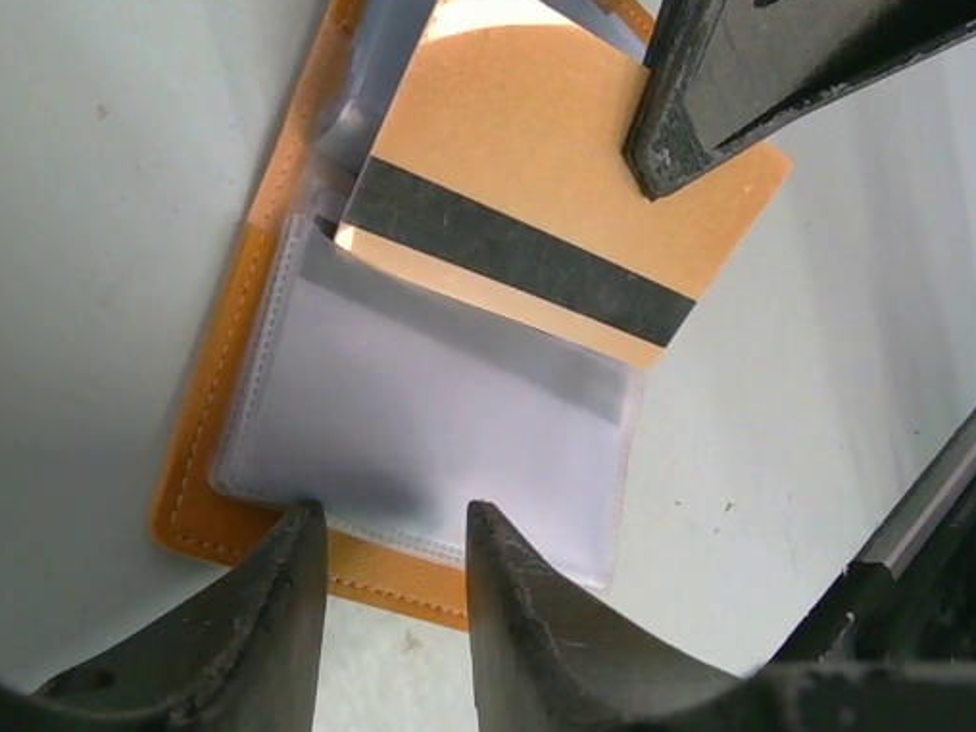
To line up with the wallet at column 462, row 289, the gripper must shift right.
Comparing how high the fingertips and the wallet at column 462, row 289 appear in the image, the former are lower.
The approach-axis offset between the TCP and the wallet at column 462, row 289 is 4 centimeters.
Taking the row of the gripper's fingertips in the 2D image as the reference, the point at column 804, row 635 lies below it.
